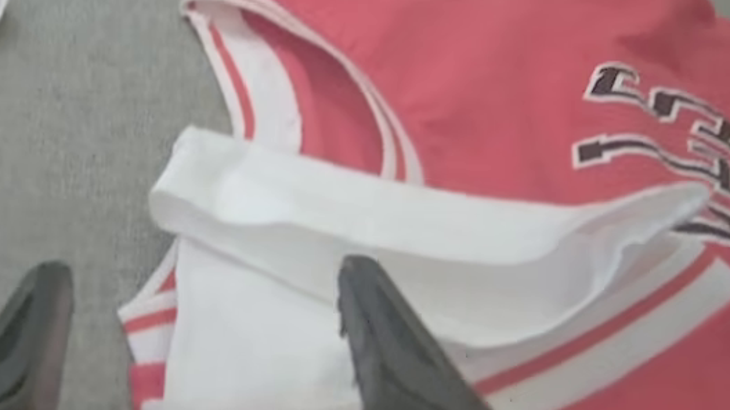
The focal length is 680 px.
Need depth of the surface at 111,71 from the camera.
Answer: 216 mm
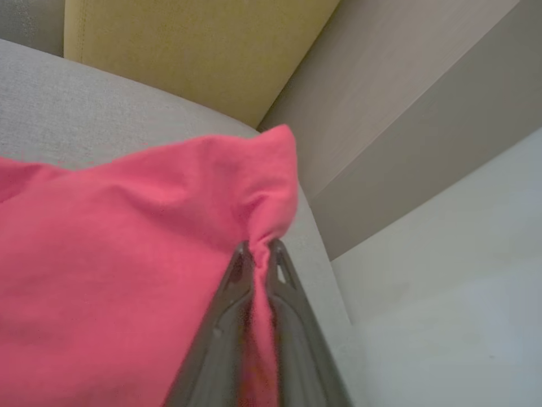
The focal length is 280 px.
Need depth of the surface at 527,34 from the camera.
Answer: 277 mm
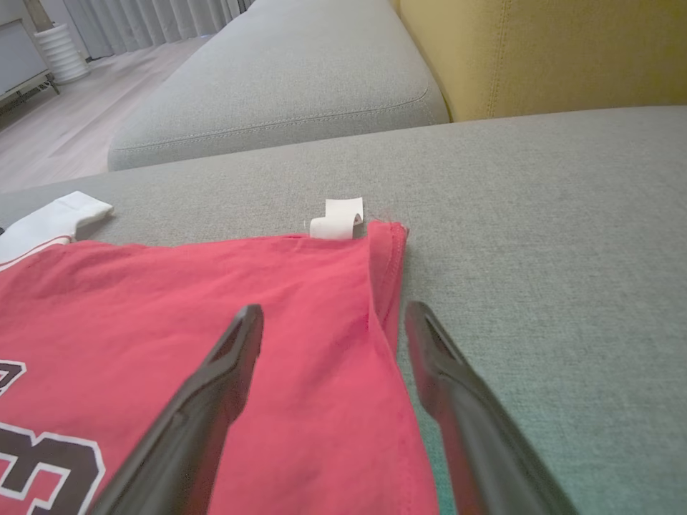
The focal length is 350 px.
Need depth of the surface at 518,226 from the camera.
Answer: 213 mm
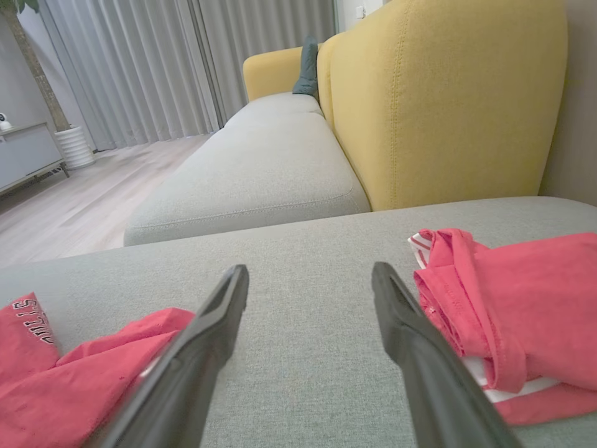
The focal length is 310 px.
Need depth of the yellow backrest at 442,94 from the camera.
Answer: 498 mm
